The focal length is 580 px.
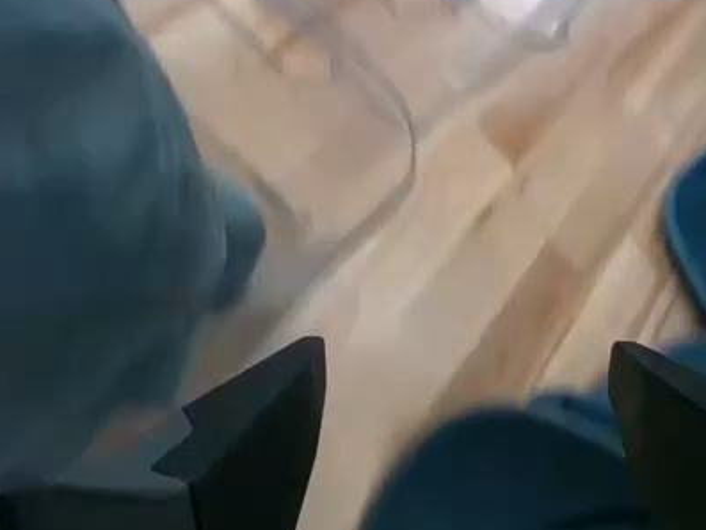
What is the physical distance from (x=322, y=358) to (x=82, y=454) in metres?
0.148

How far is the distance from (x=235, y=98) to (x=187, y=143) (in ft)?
0.418

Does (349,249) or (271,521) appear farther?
(349,249)

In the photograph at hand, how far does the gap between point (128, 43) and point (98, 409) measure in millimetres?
117

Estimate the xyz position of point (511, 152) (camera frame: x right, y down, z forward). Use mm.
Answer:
(100, -71, 356)

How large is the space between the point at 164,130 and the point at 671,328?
13.49 inches

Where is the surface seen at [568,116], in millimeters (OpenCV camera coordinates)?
(148, -102, 381)

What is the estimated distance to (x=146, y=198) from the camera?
6.54 inches

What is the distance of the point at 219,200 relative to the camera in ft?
0.716

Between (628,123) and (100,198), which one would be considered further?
(628,123)

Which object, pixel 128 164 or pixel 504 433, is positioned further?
pixel 504 433

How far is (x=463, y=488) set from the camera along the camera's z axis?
0.894 feet

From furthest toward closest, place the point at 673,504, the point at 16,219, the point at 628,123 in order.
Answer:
the point at 628,123
the point at 16,219
the point at 673,504

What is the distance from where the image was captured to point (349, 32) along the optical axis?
335 mm

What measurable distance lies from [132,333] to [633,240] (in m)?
0.322

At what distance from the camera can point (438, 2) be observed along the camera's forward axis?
0.365 m

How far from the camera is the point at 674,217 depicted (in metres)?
0.372

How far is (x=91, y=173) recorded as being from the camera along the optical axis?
0.154 m

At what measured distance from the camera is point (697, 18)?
0.463 metres

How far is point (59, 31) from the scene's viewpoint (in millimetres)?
148

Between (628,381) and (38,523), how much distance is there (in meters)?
0.087

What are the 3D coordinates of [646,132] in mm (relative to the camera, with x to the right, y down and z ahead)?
(219, -99, 406)

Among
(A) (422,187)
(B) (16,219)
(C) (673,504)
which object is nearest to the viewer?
(C) (673,504)
